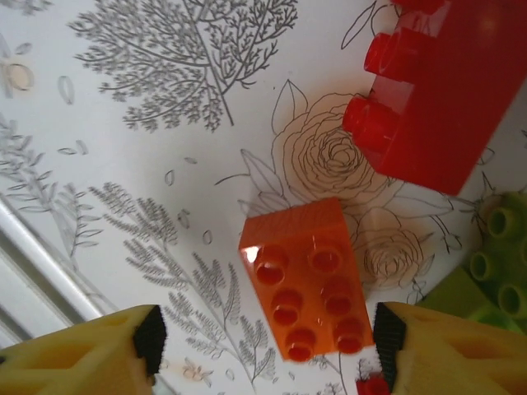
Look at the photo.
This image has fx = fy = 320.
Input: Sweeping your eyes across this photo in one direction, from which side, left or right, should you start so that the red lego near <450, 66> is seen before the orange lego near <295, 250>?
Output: right
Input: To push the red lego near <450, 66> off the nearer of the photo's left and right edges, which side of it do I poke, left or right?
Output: left
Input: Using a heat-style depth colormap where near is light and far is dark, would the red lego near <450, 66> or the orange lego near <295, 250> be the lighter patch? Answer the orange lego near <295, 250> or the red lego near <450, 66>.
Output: the red lego
